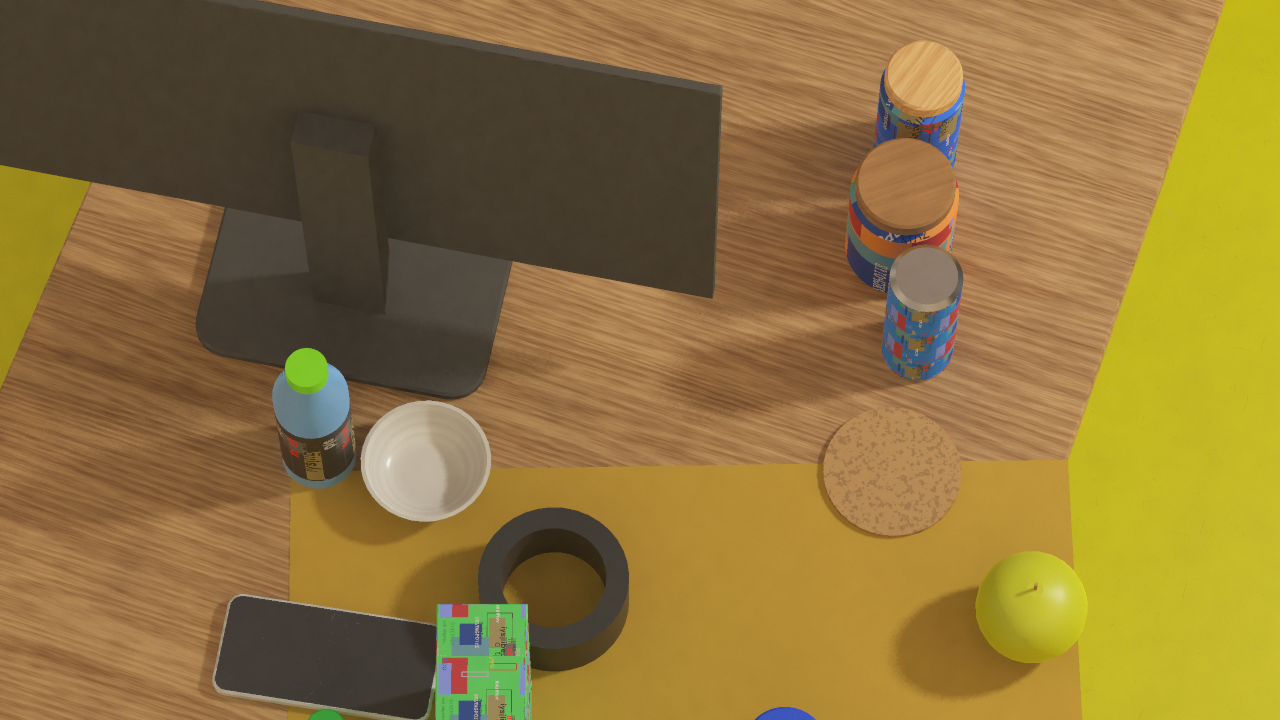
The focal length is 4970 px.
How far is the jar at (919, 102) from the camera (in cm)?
365.1
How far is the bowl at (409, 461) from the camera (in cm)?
362.2
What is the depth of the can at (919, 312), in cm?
352.0
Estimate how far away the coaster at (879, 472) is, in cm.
362.8
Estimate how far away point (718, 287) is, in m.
3.71
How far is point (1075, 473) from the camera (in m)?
4.46
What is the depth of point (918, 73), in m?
3.62
